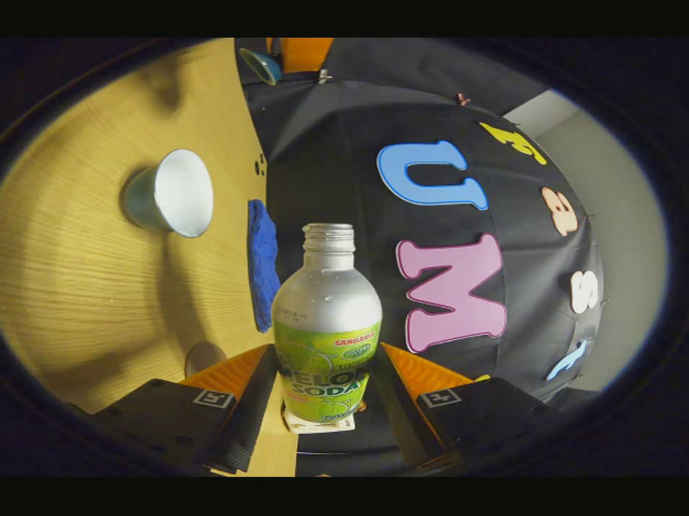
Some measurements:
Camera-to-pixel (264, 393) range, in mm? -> Around 91 millimetres
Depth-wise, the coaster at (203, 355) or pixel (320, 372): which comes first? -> Pixel (320, 372)
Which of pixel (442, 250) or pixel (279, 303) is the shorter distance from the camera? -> Pixel (279, 303)
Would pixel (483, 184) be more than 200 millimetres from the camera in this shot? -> Yes
